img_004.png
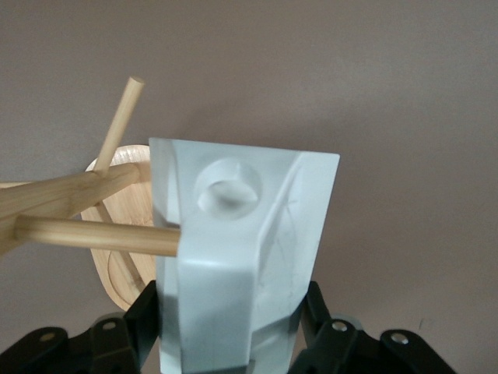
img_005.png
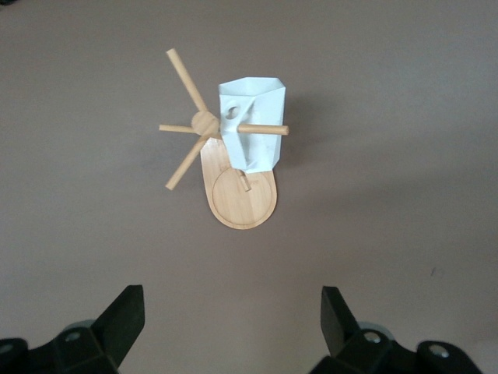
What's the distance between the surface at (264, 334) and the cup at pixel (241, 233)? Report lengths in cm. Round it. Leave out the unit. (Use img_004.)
6
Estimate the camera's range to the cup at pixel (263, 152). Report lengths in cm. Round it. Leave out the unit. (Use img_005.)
37
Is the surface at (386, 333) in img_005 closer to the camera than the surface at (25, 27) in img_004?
no
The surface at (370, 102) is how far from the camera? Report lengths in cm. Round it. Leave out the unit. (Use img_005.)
58
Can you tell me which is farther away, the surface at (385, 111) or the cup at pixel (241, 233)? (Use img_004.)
surface at (385, 111)
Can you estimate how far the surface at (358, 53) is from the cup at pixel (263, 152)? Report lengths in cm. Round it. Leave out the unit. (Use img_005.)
34
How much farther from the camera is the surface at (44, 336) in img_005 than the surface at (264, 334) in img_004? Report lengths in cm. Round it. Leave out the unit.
52
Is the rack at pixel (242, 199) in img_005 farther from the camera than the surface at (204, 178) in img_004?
yes
